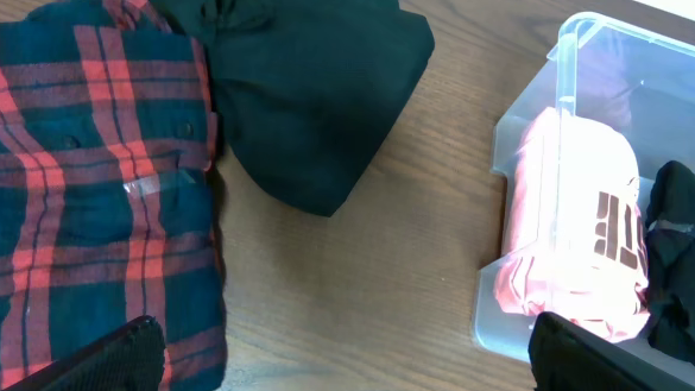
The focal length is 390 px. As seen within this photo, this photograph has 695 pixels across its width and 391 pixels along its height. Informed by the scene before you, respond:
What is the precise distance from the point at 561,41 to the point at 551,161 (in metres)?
0.096

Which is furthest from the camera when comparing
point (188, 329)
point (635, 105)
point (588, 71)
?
point (635, 105)

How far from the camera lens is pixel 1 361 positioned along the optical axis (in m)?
0.239

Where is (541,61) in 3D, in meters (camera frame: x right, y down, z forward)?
(0.230, -0.159, 0.461)

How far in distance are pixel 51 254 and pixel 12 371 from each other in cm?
7.5

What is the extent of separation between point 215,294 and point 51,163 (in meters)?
0.157

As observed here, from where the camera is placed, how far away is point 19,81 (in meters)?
0.249

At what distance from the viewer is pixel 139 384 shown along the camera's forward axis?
0.084m

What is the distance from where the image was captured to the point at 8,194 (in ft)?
0.903

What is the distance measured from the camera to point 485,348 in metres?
0.343

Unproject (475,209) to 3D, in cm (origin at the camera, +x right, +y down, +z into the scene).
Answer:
(12.6, 1.4, 38.4)

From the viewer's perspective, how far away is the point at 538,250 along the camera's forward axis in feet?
0.922

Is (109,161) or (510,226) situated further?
(510,226)

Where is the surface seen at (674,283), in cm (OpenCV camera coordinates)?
(27.6, 7.4, 32.9)

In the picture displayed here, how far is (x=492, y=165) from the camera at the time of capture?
403 mm

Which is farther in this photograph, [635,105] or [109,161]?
[635,105]

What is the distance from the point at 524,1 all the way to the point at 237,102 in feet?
1.287

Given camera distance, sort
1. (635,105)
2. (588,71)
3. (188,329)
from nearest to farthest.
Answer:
(188,329) < (588,71) < (635,105)

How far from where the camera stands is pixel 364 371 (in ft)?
1.043

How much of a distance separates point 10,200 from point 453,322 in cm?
36.6

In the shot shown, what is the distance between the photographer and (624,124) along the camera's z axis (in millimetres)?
382

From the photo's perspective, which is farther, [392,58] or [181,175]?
[392,58]

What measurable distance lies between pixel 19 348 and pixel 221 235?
0.495 ft
